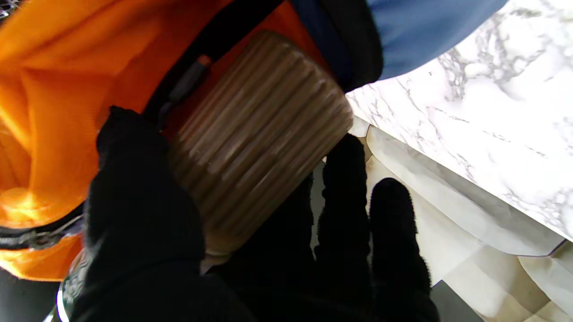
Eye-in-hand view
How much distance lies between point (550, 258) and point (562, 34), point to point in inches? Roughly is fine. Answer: Around 20 in.
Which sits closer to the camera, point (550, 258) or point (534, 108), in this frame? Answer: Closer: point (534, 108)
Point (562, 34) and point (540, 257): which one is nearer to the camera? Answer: Going with point (562, 34).
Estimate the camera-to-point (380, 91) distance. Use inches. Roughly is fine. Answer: 14 in or so.
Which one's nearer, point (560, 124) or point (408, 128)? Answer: The closer one is point (560, 124).
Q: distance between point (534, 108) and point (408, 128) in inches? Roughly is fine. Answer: Roughly 7 in in a straight line.
